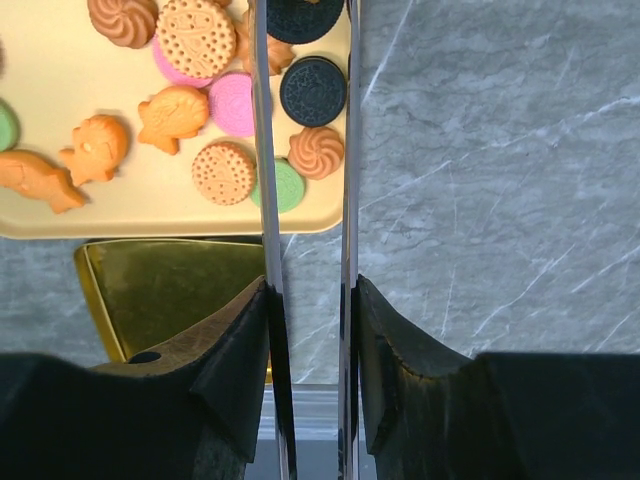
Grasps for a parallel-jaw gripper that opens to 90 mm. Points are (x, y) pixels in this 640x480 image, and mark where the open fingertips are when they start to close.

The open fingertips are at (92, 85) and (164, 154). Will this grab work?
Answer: No

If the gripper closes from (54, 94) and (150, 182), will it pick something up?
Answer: Yes

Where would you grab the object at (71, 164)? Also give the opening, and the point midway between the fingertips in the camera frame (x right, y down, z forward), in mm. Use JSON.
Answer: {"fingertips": [[59, 120], [132, 180]], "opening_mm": 62, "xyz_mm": [-172, -64, 292]}

